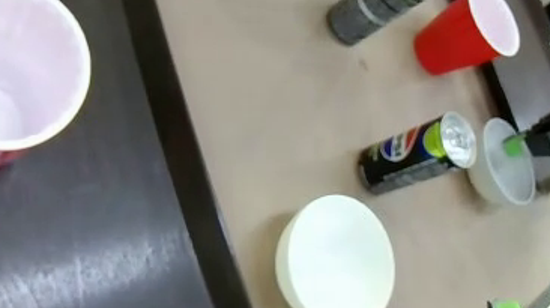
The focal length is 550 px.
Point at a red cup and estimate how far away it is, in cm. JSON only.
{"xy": [475, 32], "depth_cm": 59.1}
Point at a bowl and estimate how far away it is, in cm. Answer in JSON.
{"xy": [335, 254], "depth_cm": 43.7}
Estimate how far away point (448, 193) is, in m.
0.626
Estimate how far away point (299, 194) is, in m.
0.491
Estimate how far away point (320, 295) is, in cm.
41.1
